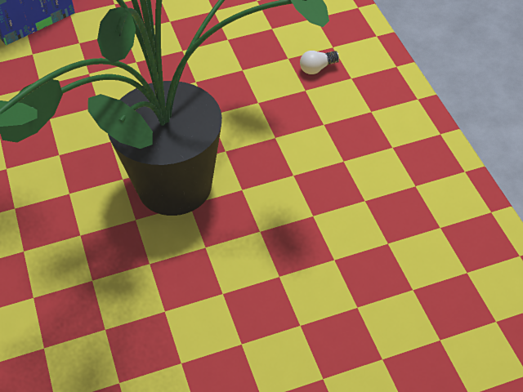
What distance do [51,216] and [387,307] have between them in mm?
288

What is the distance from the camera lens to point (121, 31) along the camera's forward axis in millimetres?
496

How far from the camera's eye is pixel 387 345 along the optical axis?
0.634 meters

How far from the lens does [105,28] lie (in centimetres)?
48.5

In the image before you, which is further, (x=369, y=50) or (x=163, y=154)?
(x=369, y=50)

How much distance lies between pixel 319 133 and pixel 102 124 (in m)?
0.236

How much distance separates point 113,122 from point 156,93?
5.4 centimetres

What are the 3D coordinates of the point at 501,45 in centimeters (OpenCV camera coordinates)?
(48.6, -30.5, 172.9)

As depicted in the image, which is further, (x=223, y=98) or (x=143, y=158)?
(x=223, y=98)

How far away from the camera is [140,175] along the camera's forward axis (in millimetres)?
664

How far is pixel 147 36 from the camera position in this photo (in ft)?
1.895

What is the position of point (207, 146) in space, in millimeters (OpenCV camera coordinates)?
(-41, -38, 651)

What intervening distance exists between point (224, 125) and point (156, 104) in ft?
0.455

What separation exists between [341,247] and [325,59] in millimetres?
206

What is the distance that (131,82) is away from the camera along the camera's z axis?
60.8 centimetres

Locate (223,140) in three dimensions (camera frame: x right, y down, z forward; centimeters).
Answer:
(-3.4, -5.0, 76.5)

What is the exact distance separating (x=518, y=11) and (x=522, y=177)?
457mm

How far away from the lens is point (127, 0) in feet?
2.917

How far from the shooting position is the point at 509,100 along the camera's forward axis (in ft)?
5.359

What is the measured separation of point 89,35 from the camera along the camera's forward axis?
85.6cm

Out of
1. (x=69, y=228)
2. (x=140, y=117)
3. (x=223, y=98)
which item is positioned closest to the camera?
(x=140, y=117)

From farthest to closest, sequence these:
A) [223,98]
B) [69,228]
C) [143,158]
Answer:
[223,98] > [69,228] > [143,158]
